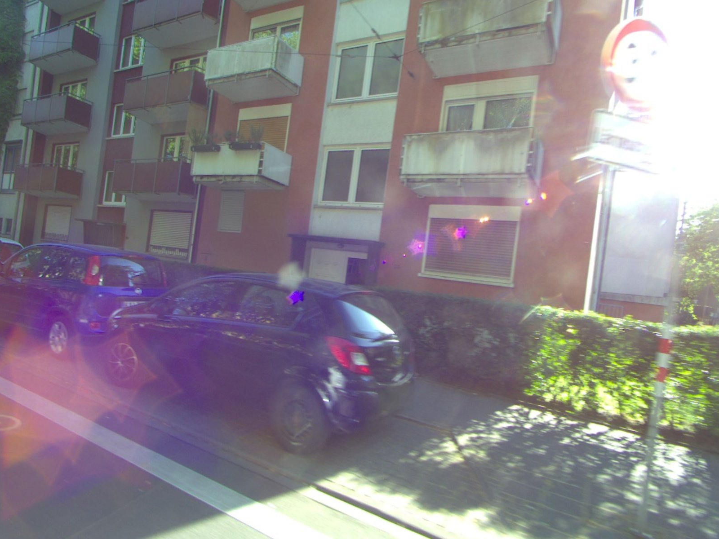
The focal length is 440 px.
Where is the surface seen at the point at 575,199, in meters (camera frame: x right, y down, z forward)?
(4.29, -1.34, 9.05)

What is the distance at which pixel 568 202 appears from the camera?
29.8 ft

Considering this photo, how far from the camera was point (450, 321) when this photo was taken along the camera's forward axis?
708 centimetres

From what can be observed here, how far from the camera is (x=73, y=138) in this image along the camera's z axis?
63.2 ft

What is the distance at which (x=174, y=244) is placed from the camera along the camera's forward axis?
15565 mm

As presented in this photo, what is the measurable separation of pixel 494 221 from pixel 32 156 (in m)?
21.3

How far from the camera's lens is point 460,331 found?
6.88m

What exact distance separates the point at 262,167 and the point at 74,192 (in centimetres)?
1170

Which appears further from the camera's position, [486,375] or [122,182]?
[122,182]

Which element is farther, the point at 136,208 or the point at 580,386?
the point at 136,208

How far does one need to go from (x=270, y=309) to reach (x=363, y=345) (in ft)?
3.82

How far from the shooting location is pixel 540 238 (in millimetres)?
9282

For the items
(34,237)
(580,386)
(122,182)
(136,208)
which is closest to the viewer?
(580,386)

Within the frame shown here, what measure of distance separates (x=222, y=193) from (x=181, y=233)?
282 centimetres

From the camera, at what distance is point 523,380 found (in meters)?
6.75

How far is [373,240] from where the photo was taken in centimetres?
1132

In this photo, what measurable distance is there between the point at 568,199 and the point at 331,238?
5.23m

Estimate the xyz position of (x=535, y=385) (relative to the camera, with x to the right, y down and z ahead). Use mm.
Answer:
(2584, 1649, 6594)

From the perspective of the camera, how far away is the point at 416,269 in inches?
414

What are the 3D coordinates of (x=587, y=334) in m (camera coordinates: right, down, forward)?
(3.08, 0.85, 6.11)

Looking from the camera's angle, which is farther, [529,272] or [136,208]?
[136,208]

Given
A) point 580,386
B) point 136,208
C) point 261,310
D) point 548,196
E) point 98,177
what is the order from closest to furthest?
point 261,310 → point 580,386 → point 548,196 → point 136,208 → point 98,177

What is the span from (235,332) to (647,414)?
17.7 feet
